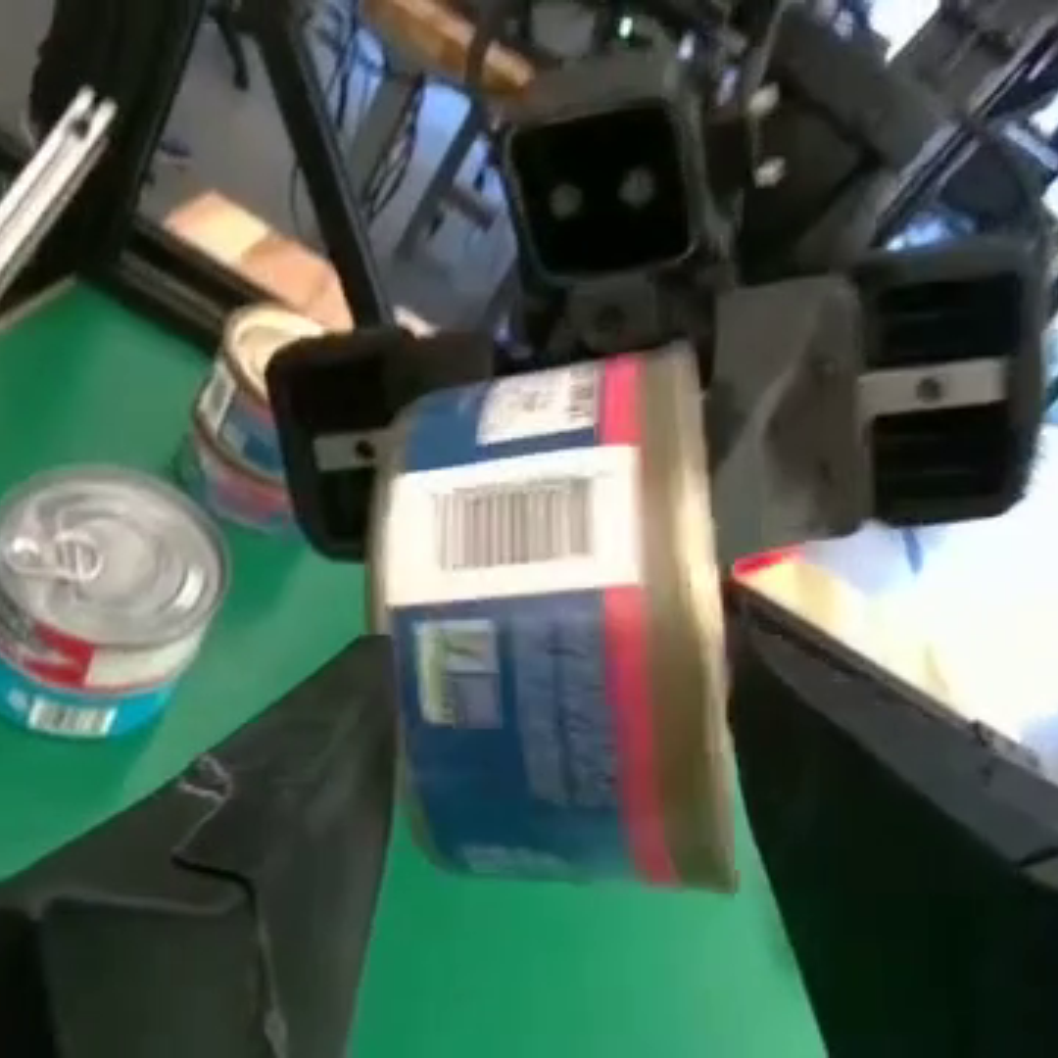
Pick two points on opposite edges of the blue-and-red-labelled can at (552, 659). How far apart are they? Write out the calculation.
Actual size ~ 6.9 cm
Edges: (524, 376), (574, 876)
Apparent size = sqrt((574 - 524)**2 + (876 - 376)**2) = 502 px
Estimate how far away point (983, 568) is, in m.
3.40
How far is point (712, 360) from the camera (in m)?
0.21
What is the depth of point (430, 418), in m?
0.14
